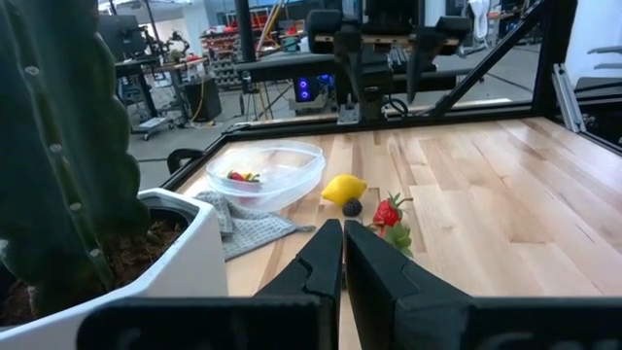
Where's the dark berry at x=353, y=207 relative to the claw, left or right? right
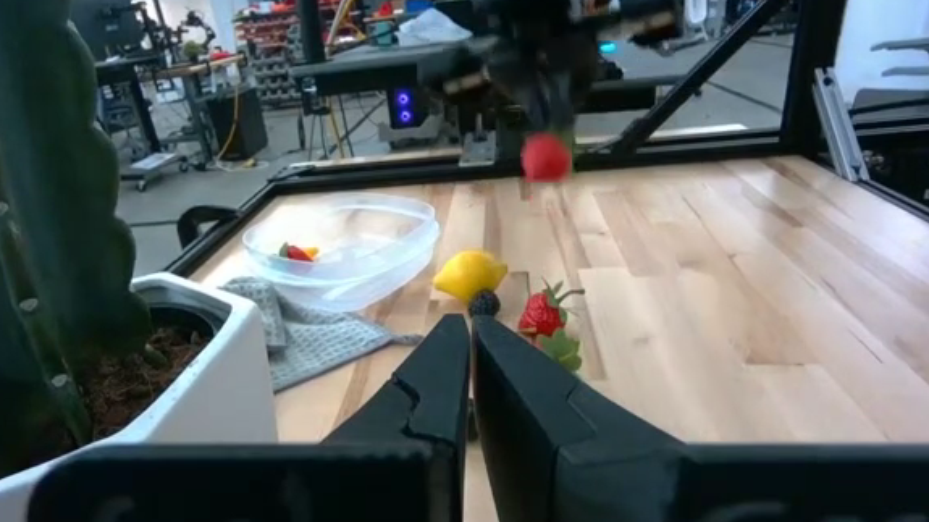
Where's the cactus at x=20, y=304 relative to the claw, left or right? left
